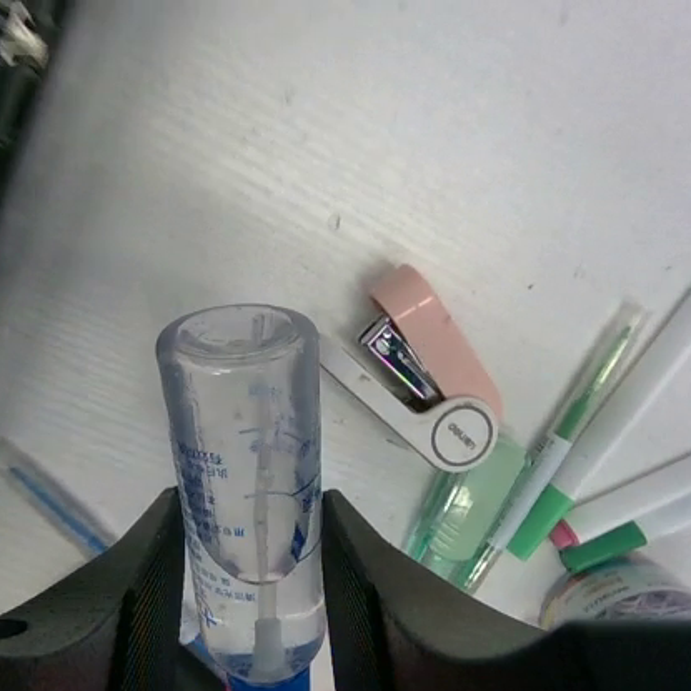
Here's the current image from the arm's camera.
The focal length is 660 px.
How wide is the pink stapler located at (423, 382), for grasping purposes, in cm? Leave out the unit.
3.7
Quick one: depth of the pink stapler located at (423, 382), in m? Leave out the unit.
0.211
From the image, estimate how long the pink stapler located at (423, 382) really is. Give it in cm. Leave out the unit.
5.7
